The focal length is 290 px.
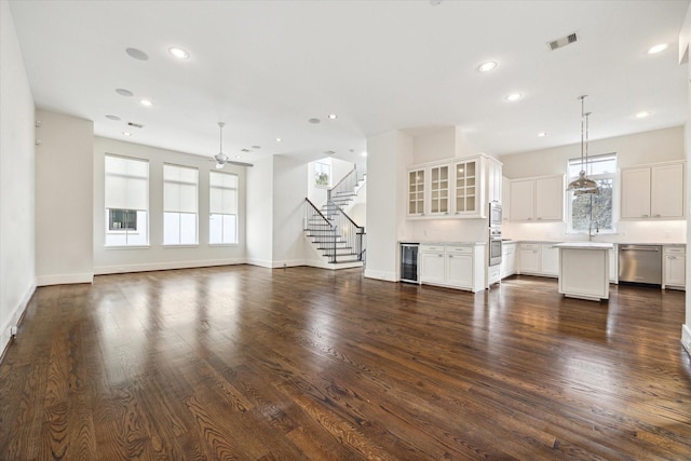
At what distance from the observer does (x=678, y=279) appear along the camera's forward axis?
5.56 meters

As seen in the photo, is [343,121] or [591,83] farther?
[343,121]

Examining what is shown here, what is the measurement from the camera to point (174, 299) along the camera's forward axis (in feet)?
14.9

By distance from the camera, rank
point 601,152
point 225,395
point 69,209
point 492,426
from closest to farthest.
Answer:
point 492,426 → point 225,395 → point 69,209 → point 601,152

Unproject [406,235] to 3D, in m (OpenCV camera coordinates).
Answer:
(1.37, 0.12, 6.56)

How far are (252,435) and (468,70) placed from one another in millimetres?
4521

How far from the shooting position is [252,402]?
6.09 ft

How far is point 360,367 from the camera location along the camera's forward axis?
2334 mm

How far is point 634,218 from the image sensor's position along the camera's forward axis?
244 inches

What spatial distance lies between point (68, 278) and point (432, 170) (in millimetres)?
7559

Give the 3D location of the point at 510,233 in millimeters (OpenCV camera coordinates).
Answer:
(4572, 90, 8109)

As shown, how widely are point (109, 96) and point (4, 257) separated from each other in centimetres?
311

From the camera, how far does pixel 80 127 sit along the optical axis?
226 inches

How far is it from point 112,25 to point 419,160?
540 cm

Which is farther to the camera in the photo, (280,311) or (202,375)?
(280,311)

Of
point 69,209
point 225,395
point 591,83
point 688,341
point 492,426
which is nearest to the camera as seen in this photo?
point 492,426

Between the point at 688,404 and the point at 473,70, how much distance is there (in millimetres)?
3860

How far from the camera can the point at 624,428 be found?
1.64 metres

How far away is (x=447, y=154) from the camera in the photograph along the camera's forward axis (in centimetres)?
611

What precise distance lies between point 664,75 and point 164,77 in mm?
6866

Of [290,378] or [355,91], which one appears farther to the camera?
[355,91]

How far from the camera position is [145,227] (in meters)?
7.64

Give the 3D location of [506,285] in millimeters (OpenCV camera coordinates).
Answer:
(3353, 1144, 6066)
